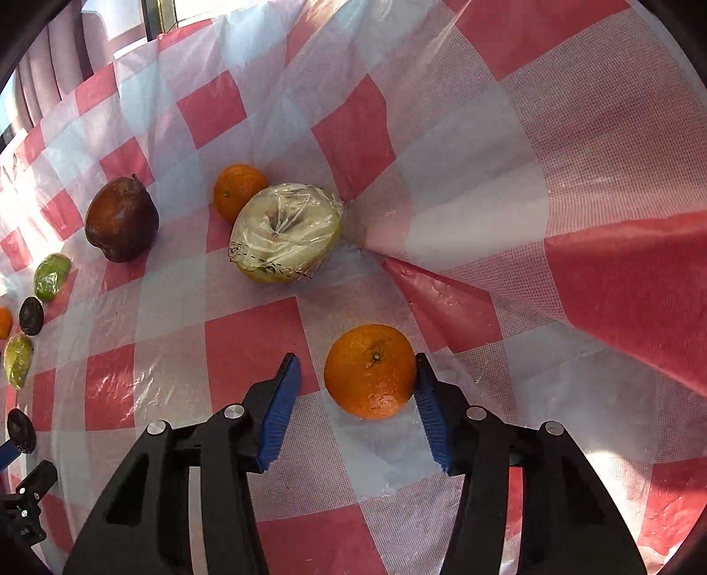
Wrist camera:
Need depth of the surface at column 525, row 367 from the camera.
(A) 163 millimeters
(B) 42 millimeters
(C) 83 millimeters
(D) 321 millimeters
(C) 83 millimeters
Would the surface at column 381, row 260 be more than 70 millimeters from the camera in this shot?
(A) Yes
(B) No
(A) Yes
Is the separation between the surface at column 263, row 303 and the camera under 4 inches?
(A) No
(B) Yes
(A) No
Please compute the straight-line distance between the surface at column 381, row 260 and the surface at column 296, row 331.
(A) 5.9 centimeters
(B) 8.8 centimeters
(A) 5.9 centimeters
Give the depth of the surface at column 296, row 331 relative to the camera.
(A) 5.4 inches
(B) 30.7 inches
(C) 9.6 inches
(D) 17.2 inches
(A) 5.4 inches
